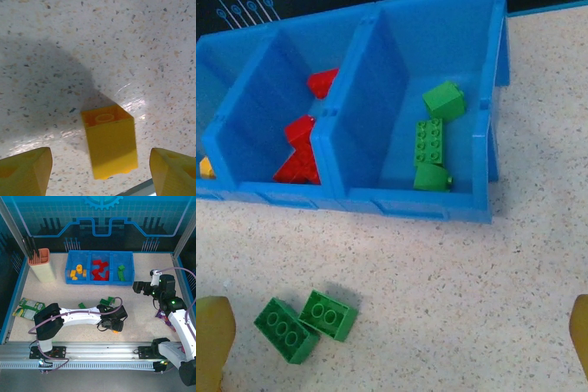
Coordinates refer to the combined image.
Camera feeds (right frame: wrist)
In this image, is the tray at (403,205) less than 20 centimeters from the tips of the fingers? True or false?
false
